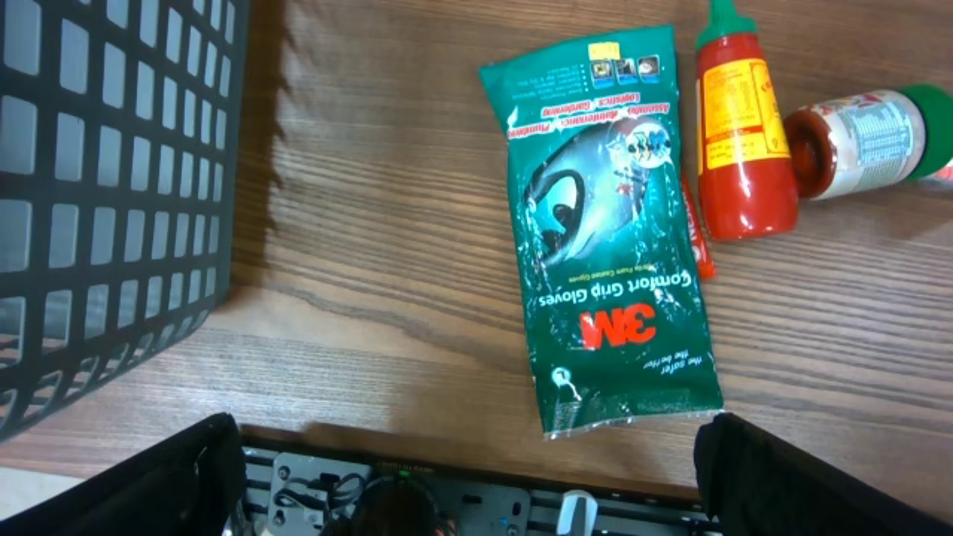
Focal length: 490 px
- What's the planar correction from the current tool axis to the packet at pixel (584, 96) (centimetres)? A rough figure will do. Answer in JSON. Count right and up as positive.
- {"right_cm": 7, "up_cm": 3}
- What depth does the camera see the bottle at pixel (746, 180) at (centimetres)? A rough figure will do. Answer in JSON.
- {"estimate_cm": 32}
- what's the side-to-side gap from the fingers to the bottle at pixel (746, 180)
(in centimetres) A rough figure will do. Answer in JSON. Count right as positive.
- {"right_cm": 18}
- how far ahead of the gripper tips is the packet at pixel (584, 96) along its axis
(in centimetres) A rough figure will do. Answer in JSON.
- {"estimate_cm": 29}
